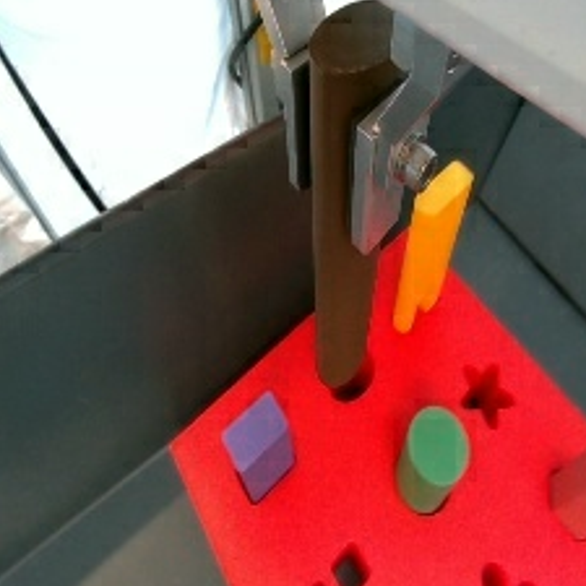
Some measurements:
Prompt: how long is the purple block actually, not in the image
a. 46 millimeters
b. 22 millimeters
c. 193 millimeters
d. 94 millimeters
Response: a.

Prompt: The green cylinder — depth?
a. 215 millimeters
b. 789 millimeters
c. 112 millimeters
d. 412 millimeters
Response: a.

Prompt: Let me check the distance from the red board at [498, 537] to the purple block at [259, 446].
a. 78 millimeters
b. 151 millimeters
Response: b.

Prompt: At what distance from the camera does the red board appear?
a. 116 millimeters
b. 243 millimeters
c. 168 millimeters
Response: b.

